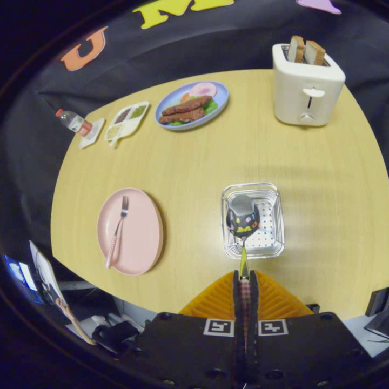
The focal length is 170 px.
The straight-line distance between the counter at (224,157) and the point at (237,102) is 187 millimeters.
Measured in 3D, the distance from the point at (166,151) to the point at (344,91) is 544 millimeters.
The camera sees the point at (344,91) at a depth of 268 millimeters.
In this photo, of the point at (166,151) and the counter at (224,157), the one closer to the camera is the counter at (224,157).
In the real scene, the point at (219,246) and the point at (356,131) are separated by 432 millimeters, point to point.
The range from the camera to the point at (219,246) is 314 millimeters.
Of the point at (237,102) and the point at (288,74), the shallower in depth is the point at (288,74).
